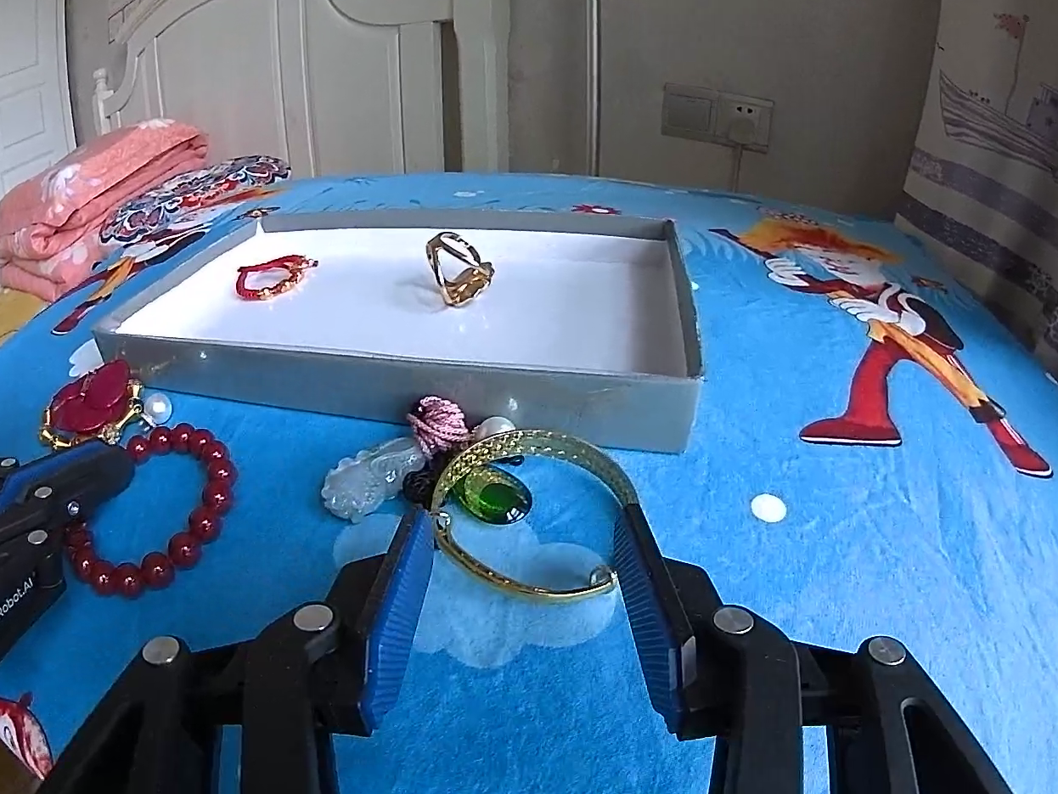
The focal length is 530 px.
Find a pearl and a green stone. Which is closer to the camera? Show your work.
Pearl: at (159, 408), depth ~ 19.1 cm
Green stone: at (493, 496), depth ~ 15.8 cm
Comparison: 15.8 < 19.1
Answer: green stone
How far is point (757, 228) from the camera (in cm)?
39.7
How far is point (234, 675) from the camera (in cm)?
6.2
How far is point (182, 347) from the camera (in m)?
0.193
